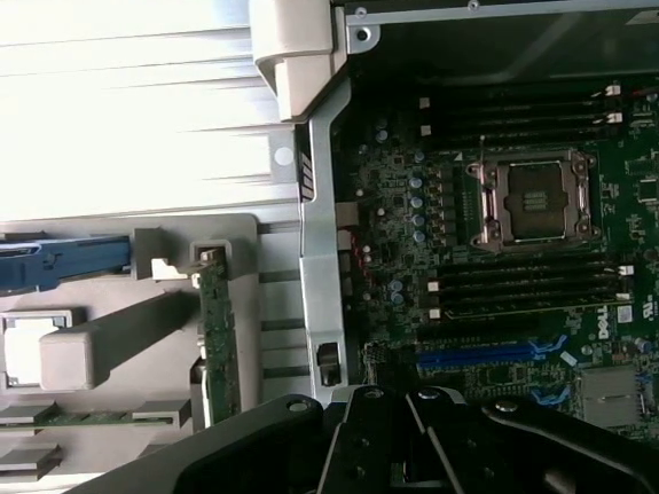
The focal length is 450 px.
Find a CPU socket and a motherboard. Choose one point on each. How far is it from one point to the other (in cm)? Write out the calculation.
CPU socket: at (535, 208), depth ~ 34.6 cm
Motherboard: at (525, 227), depth ~ 34.7 cm
Offset across the image ~ 1.7 cm
Depth offset = 34.7 - 34.6 = 0.1 cm
Total distance = sqrt(offset across the image**2 + depth offset**2) = sqrt(1.7**2 + 0.1**2) = 1.7 cm
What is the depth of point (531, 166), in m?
0.346
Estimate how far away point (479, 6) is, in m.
0.197
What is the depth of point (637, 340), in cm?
35.3
